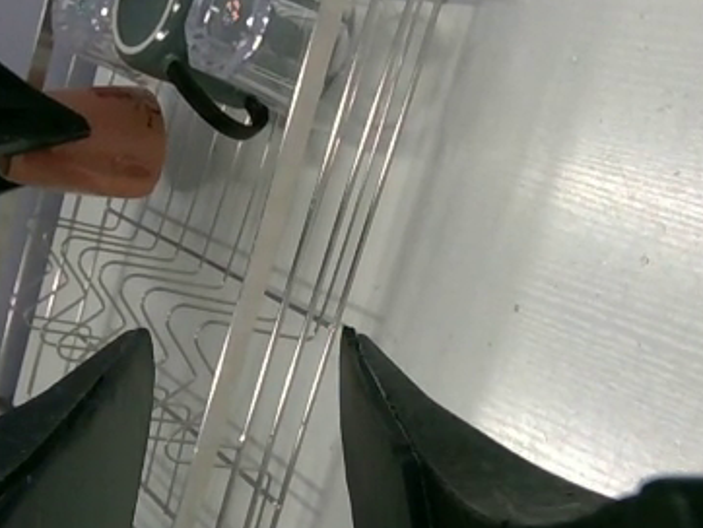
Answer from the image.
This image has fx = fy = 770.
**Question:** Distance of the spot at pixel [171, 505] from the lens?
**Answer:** Looks like 54 centimetres.

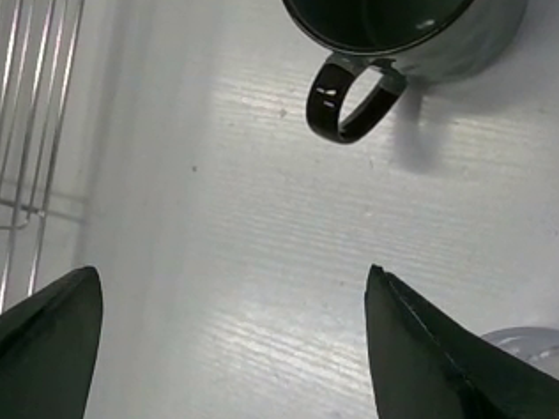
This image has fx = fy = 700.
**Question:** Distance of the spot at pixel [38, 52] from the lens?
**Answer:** Looks like 46 centimetres.

